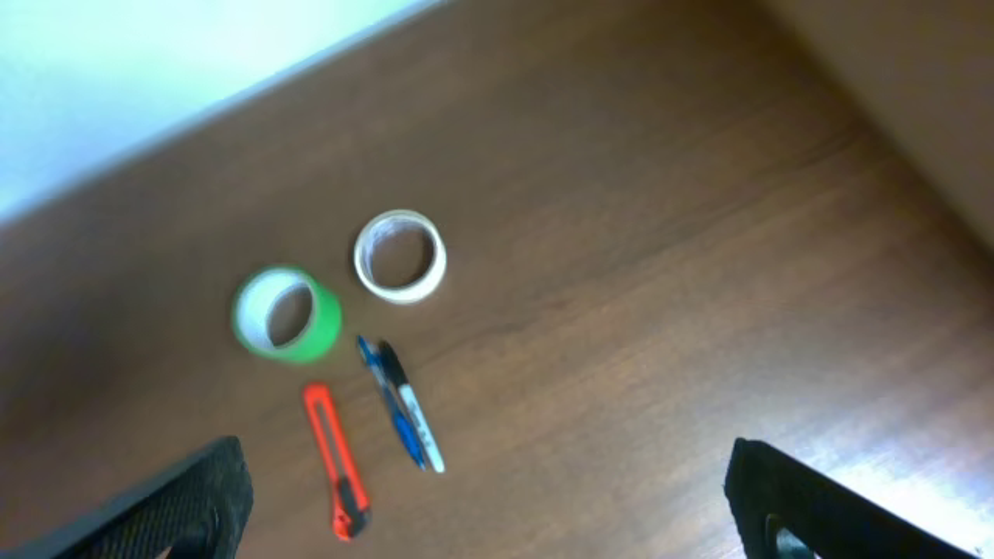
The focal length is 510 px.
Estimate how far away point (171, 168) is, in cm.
60.6
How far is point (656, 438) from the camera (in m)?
0.460
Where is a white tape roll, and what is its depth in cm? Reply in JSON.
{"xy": [398, 219], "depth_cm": 53.3}
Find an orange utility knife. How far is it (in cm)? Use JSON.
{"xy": [350, 510], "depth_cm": 46.1}
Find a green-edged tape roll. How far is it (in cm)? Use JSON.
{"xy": [274, 281], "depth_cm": 51.2}
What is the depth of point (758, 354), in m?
0.472
